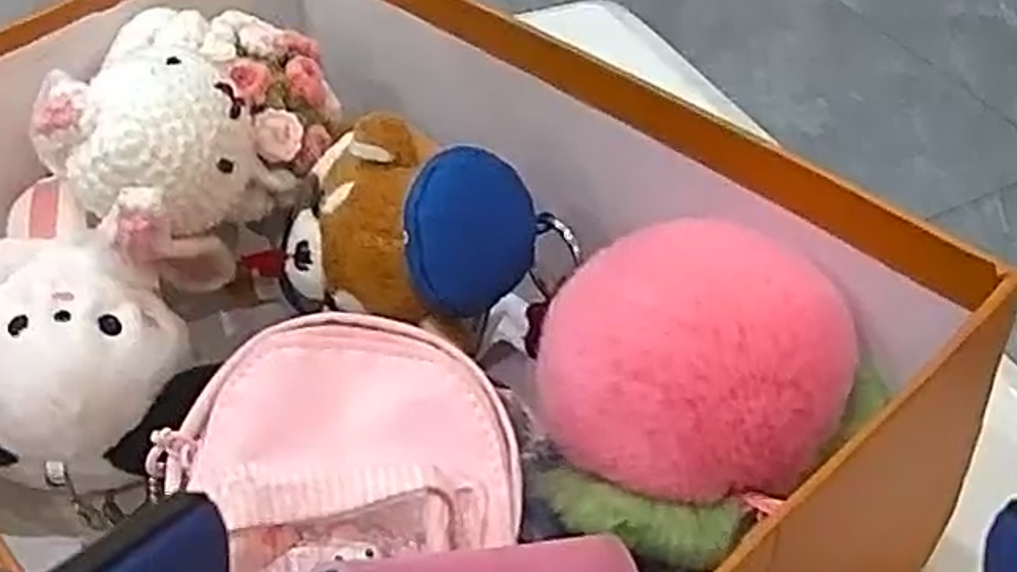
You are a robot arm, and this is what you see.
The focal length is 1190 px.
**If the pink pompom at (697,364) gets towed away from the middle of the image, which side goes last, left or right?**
left

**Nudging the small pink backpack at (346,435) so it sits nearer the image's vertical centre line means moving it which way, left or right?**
right

